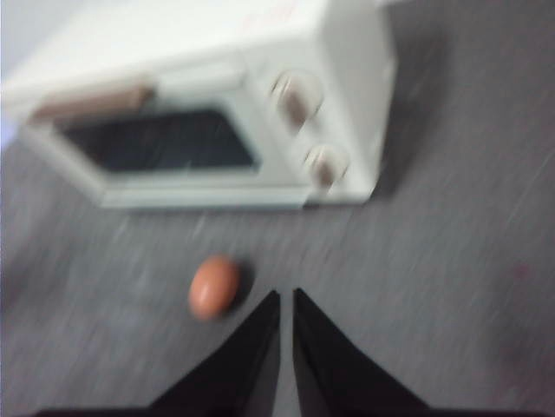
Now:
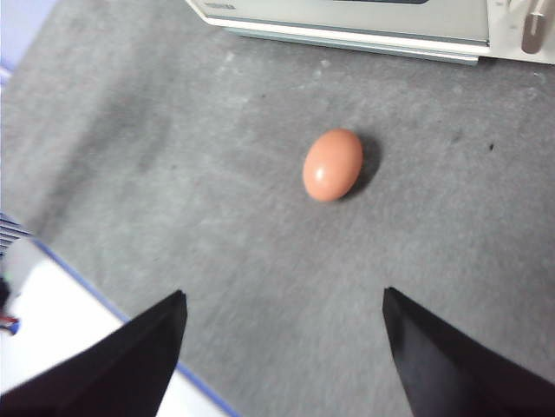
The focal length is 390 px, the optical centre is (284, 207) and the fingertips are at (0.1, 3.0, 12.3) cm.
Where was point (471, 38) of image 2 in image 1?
[296, 186]
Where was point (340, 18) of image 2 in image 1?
[206, 188]
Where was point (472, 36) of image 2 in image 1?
[296, 183]
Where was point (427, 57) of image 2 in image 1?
[273, 205]
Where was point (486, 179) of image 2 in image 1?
[327, 278]
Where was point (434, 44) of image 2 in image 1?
[274, 194]
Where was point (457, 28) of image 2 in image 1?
[285, 180]
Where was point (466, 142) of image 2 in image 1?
[310, 255]
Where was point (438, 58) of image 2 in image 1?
[280, 204]
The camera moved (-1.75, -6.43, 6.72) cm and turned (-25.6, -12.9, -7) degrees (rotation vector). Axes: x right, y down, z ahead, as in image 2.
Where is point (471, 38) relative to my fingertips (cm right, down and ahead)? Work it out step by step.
Match in image 1: (296, 186)
Lens distortion: small
Corrected for the turn = (296, 186) rotated by (25.6, 12.9, 7) degrees = (411, -3)
Disparity in x = 411 − 471 = -60 px
Pixels from centre = 411 − 284 = 127 px
Depth = (focal length × move right − pixels from centre × move ahead) / disparity = (390 × (-1.75) − 127 × 6.72) / (-60) = (-682.5 − 853.44) / (-60) = -1535.94 / (-60) = 25.6 cm
Right of the camera ≈ 12.2 cm
Down from the camera ≈ -11.0 cm
Offset = (right, down, depth) − fingertips = (12.2, -11.0, 25.6) − (0.1, 3.0, 12.3) = (12.1, -14.0, 13.3) cm
If I closed now, would that point be between the fingertips? no
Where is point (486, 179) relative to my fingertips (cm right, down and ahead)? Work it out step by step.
Match in image 1: (327, 278)
Lens distortion: small
Corrected for the turn = (327, 278) rotated by (25.6, 12.9, 7) degrees = (424, 110)
Disparity in y = 110 − 179 = -69 px
Pixels from centre = 110 − 207 = -97 px
Depth = (focal length × move down − pixels from centre × move ahead) / disparity = (390 × (-6.43) − (-97) × 6.72) / (-69) = (-2507.7 − (-651.84)) / (-69) = -1855.86 / (-69) = 26.9 cm
Right of the camera = (x − centre x) × depth / focal length = (486 − 284) × 26.9 / 390 = 13.9 cm
Down from the camera = (y − centre y) × depth / focal length = (179 − 207) × 26.9 / 390 = -1.9 cm
Offset = (right, down, depth) − fingertips = (13.9, -1.9, 26.9) − (0.1, 3.0, 12.3) = (13.8, -4.9, 14.6) cm
If I closed now, would that point be between the fingertips? no
